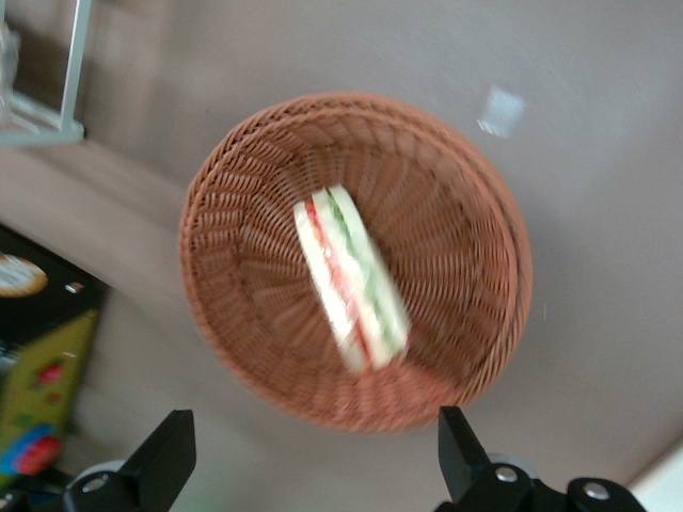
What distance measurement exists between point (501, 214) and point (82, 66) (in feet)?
1.287

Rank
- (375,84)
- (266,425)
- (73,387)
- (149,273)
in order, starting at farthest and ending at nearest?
(73,387)
(266,425)
(149,273)
(375,84)

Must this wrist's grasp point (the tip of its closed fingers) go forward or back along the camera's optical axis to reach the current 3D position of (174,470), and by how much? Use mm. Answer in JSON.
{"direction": "back", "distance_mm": 36}

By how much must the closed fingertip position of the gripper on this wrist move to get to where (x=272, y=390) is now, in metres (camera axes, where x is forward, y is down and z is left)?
(0.234, 0.072, 0.057)

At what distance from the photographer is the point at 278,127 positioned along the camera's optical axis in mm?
314

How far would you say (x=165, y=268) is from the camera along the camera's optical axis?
1.429ft

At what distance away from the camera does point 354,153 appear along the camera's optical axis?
34.0 cm

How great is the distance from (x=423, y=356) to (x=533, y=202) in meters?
0.165

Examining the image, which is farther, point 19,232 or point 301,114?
point 19,232

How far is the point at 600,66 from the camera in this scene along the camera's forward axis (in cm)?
29.6

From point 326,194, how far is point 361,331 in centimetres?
11.3

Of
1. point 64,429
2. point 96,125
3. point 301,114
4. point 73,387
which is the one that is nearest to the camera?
point 301,114

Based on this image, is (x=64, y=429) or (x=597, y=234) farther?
(x=64, y=429)

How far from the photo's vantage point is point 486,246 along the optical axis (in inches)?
12.70

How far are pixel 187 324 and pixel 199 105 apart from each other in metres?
0.231

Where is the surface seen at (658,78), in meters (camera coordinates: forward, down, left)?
(0.291, -0.129, -0.222)

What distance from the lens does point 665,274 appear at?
1.089 feet

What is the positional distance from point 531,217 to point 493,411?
196 millimetres

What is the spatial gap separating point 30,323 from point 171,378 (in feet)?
0.514

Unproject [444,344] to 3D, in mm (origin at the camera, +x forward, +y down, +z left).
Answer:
(369, 73, -89)

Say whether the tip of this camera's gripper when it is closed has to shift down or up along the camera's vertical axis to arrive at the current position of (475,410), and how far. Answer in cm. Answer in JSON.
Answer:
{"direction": "down", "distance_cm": 9.5}

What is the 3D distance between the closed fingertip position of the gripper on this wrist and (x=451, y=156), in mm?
194

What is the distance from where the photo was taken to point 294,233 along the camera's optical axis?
379 mm

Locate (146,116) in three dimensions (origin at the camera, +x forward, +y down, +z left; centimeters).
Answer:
(38.3, -13.5, 18.4)

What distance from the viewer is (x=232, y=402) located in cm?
47.7

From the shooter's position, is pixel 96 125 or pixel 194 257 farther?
pixel 96 125

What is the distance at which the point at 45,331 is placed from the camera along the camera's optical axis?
0.395 m
